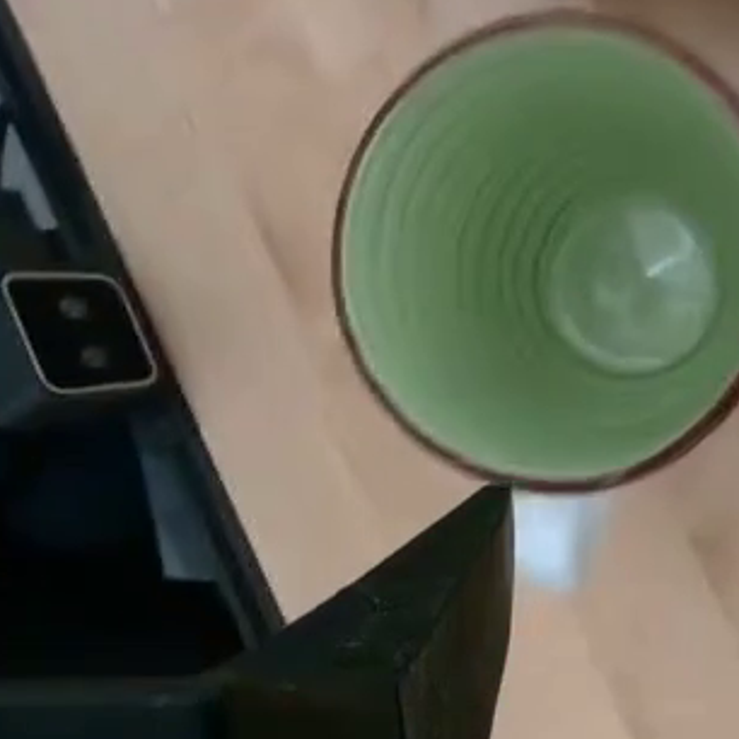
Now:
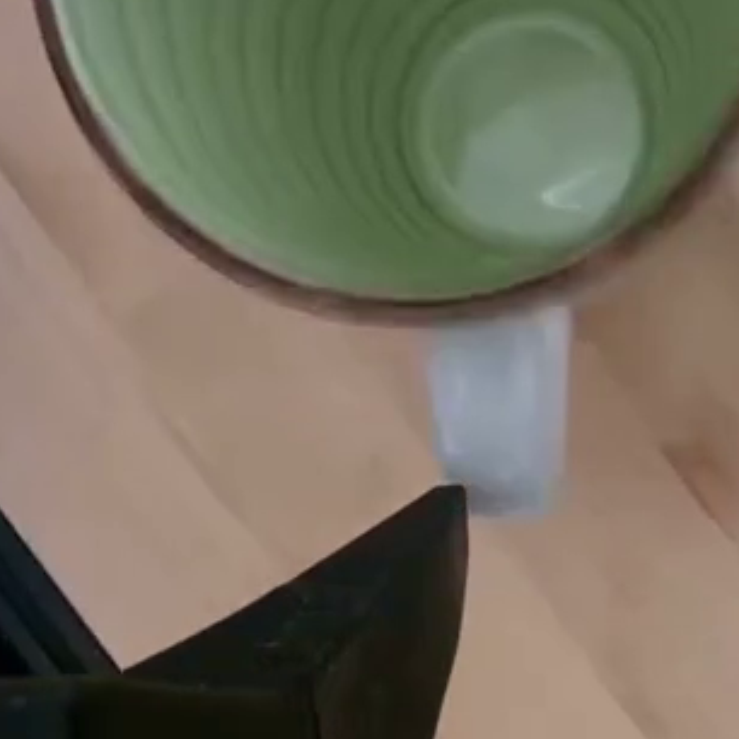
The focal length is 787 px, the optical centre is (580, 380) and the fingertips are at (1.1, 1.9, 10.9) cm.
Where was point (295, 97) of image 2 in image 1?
[473, 284]
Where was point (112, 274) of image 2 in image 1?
[318, 319]
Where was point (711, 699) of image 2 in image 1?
[688, 725]
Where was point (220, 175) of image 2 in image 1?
[404, 334]
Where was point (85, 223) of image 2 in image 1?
[310, 282]
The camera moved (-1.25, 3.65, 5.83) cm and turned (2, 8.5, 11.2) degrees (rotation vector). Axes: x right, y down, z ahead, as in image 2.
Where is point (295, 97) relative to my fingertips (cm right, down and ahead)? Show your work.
In image 1: (473, 284)
Lens distortion: small
With the camera's turn undone = (473, 284) rotated by (-2, -8.5, -11.2) degrees = (337, 344)
Disparity in y = 344 − 97 = 247 px
Pixels from centre = 344 − 380 = -36 px
Depth = (focal length × move down − pixels from centre × move ahead) / disparity = (787 × 3.65 − (-36) × 5.83) / 247 = (2872.55 − (-209.88)) / 247 = 3082.43 / 247 = 12.5 cm
Right of the camera = (x − centre x) × depth / focal length = (295 − 580) × 12.5 / 787 = -4.5 cm
Down from the camera = (y − centre y) × depth / focal length = (97 − 380) × 12.5 / 787 = -4.5 cm
From the fingertips = (right, down, depth) − fingertips = (-4.5, -4.5, 12.5) − (1.1, 1.9, 10.9) = (-5.6, -6.4, 1.6) cm
Would the fingertips close on that exact spot? no
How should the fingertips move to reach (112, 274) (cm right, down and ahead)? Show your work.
In image 1: (318, 319)
Lens distortion: small
With the camera's turn undone = (318, 319) rotated by (-2, -8.5, -11.2) degrees = (177, 411)
Disparity in y = 411 − 274 = 137 px
Pixels from centre = 411 − 380 = 31 px
Depth = (focal length × move down − pixels from centre × move ahead) / disparity = (787 × 3.65 − 31 × 5.83) / 137 = (2872.55 − 180.73) / 137 = 2691.82 / 137 = 19.6 cm
Right of the camera ≈ -11.8 cm
Down from the camera ≈ -2.7 cm
From the fingertips = (right, down, depth) − fingertips = (-11.8, -2.7, 19.6) − (1.1, 1.9, 10.9) = (-12.9, -4.6, 8.7) cm
Would the fingertips close on that exact spot? no
